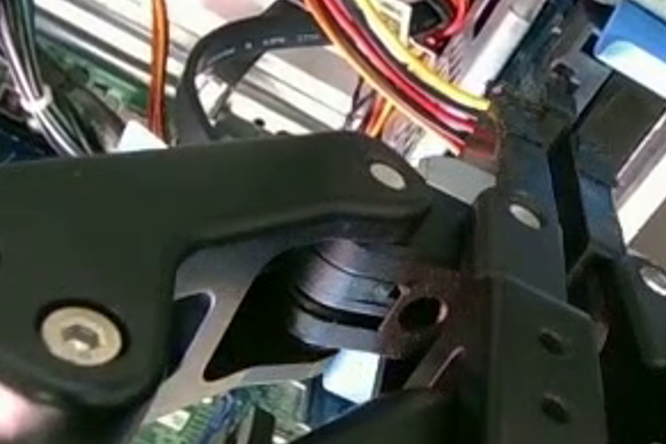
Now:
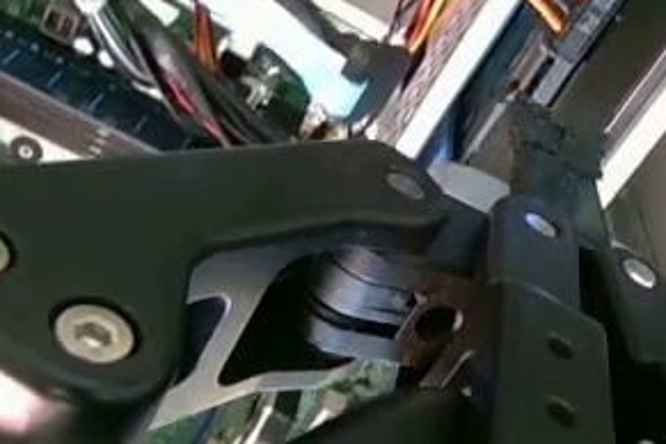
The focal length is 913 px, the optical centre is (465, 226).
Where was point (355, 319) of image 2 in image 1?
moved
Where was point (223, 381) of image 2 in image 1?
on the gripper
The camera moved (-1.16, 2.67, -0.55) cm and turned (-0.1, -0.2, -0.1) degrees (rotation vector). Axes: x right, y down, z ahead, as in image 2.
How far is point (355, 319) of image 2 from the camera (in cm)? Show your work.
Match in image 1: it moved, so can't triangulate
Depth by eye ≈ 11.1 cm
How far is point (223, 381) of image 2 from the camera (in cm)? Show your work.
Match in image 1: it moves with the camera, so can't triangulate
Depth by eye ≈ 10.3 cm
